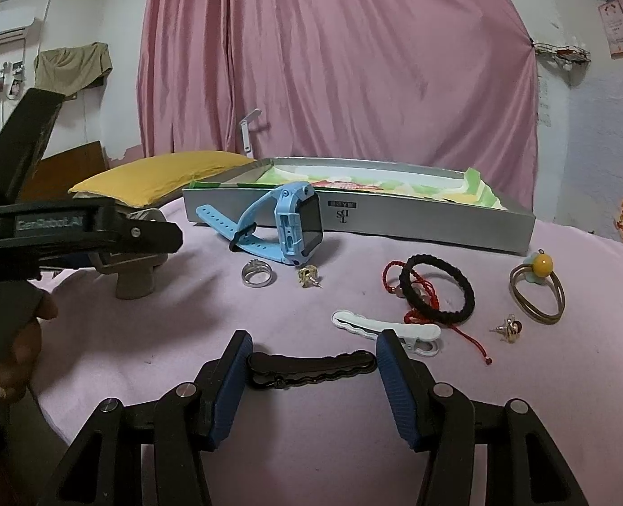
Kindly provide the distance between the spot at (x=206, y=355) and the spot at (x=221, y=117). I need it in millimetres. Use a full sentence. Measured point to point, the spot at (x=206, y=355) and the spot at (x=221, y=117) are 1645 mm apart.
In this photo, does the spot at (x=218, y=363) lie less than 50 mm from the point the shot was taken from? no
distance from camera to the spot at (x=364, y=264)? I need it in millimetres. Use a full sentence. From the viewpoint of this photo, the spot at (x=364, y=264) is 186 mm away.
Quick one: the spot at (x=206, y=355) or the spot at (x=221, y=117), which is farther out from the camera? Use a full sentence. From the camera's viewpoint, the farther of the spot at (x=221, y=117) and the spot at (x=206, y=355) is the spot at (x=221, y=117).
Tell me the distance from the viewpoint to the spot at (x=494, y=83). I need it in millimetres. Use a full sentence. The camera is separated from the spot at (x=494, y=83) by 897 mm.
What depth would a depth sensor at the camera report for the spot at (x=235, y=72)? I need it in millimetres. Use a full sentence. The distance from the camera to the spot at (x=235, y=72) is 1268 mm.
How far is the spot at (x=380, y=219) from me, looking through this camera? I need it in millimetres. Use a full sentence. The depth at the spot at (x=380, y=219) is 218 mm.
